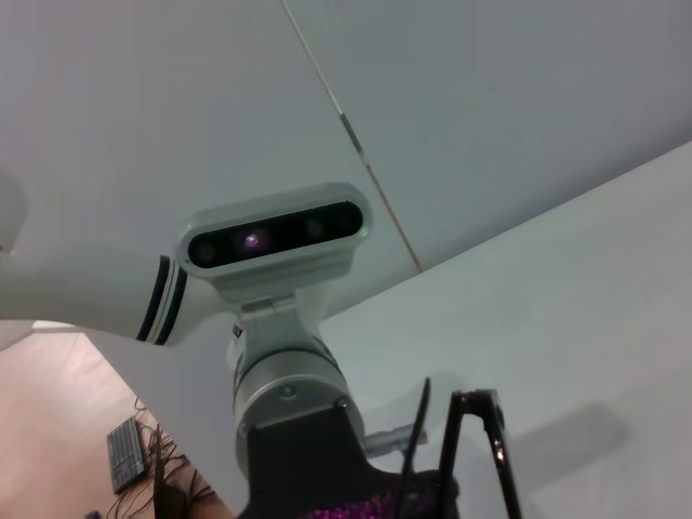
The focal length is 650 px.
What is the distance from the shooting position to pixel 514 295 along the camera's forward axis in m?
0.65

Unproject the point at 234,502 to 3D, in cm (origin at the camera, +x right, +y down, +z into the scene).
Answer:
(-16.6, 33.5, 91.6)

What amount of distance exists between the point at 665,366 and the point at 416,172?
0.36 metres

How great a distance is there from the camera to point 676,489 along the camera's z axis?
396 millimetres

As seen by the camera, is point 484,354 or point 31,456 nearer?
point 484,354

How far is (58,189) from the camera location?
705 millimetres

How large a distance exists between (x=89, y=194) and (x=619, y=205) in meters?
0.57

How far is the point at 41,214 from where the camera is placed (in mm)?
714

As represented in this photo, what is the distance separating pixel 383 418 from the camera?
1.895 ft

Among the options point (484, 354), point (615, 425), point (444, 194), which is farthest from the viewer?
point (444, 194)

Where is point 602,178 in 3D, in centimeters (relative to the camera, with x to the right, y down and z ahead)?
(29.6, -9.8, 78.2)

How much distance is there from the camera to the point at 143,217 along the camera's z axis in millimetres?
729

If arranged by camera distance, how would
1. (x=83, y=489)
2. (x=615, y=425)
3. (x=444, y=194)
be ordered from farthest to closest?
(x=83, y=489) > (x=444, y=194) > (x=615, y=425)

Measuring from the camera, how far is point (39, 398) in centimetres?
272.0

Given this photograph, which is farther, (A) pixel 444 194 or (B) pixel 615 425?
(A) pixel 444 194

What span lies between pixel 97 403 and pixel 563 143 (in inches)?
86.01

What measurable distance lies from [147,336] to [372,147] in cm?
40.0

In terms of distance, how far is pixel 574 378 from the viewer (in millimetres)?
514

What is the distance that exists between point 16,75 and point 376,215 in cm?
39.9

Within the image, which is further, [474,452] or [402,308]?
[402,308]

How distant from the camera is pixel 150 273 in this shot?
0.40 metres

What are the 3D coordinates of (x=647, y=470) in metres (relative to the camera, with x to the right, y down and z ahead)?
(0.185, 0.132, 0.416)

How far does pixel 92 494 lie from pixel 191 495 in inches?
13.05
